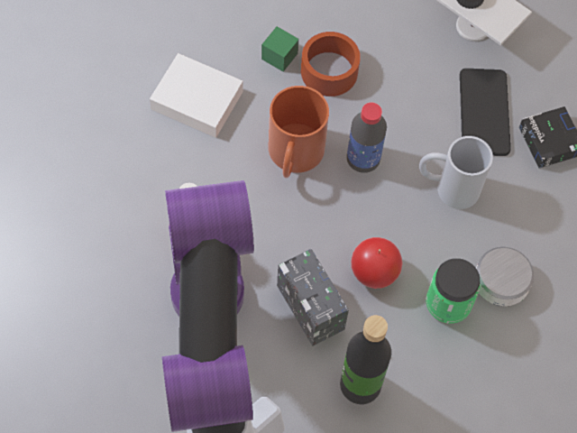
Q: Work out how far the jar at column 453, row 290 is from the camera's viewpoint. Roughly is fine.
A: about 1.8 meters
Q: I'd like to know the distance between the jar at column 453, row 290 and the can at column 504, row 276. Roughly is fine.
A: about 0.1 meters
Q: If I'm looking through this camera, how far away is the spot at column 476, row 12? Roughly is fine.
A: about 2.0 meters
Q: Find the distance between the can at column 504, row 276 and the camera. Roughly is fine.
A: about 1.8 meters
